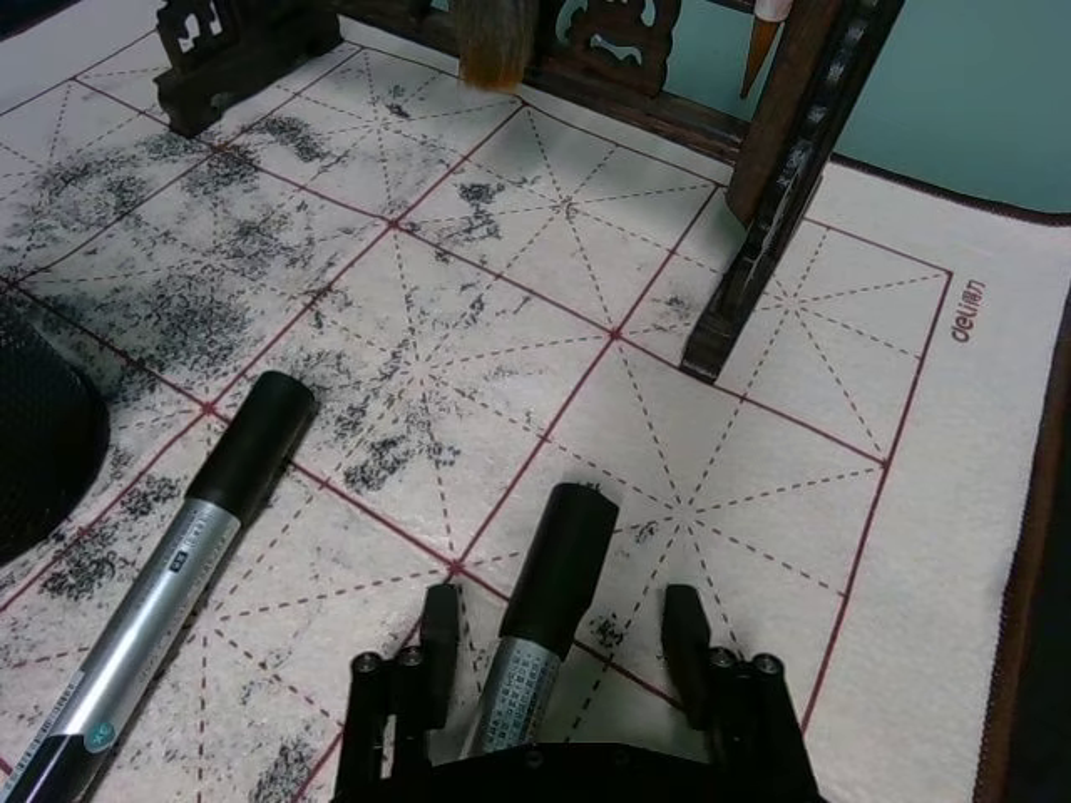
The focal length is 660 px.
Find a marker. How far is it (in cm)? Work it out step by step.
Position in the image: (228, 492)
Opposite edges: (133, 582), (186, 615)
Apparent span = √((186 − 133)² + (615 − 582)²) = 62 px
Actual span ≈ 1.6 cm
Distance from the camera = focal length × actual span ÷ apparent span = 660 × 1.6 ÷ 62 = 17.0 cm
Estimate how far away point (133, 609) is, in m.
0.166
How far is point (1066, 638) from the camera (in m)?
0.176
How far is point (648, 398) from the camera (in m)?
0.222
